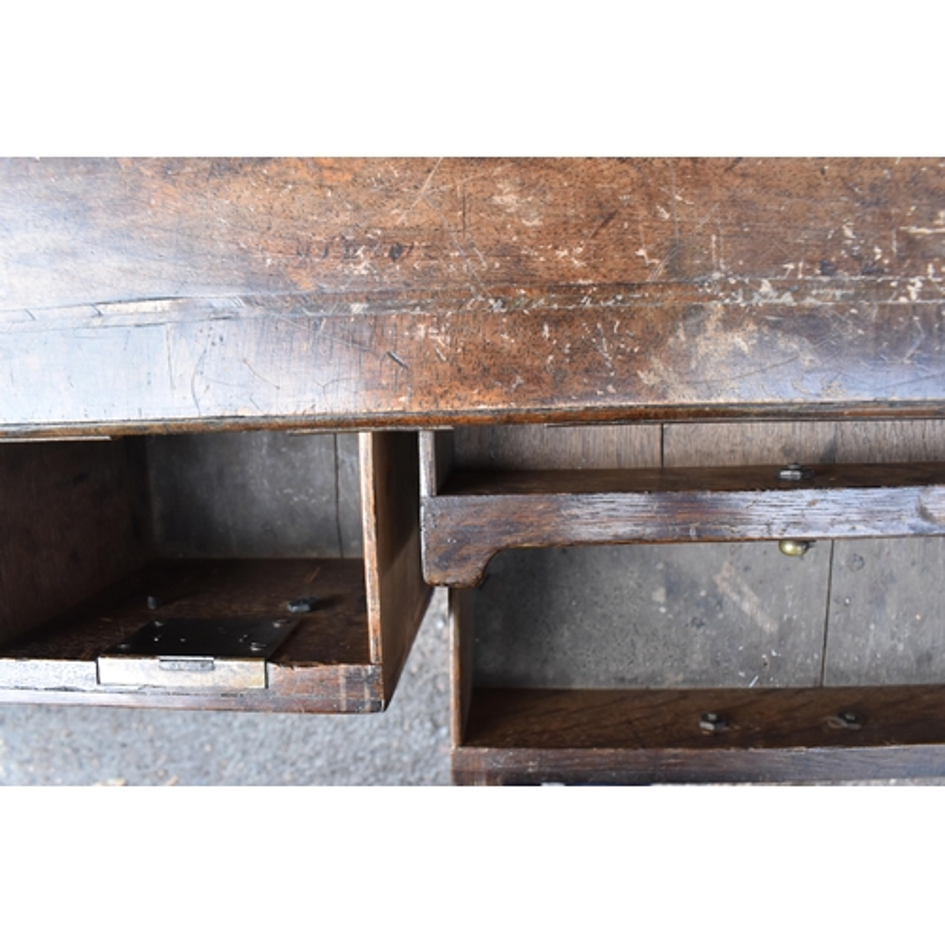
the metal lock plate overall length = 0.093 m
